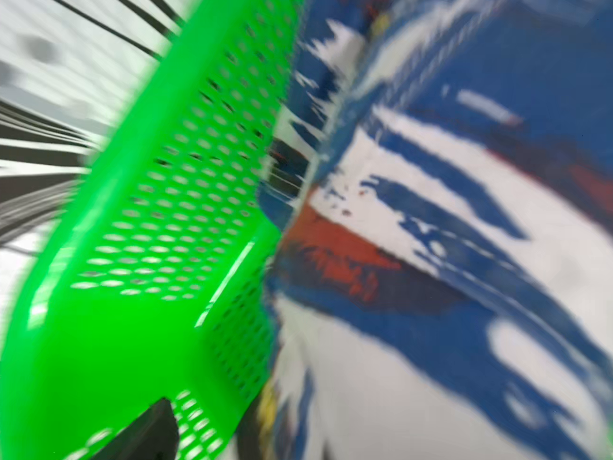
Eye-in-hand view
[request] So how far away from us is the surface at column 166, row 358 in this picture?
A: 214 mm B: 375 mm C: 70 mm D: 122 mm
[reply] A
[request] Tell me how far into the scene the surface at column 170, row 194 sits, measured from the camera.
A: 90 mm B: 183 mm C: 44 mm
[reply] B
[request] Distance of the surface at column 205, row 107 from the lens?
A: 168 mm B: 83 mm C: 239 mm D: 118 mm
[reply] A
[request] Estimate how far from the lens the surface at column 38, row 4 is.
A: 212 mm B: 305 mm C: 103 mm D: 148 mm
[reply] D
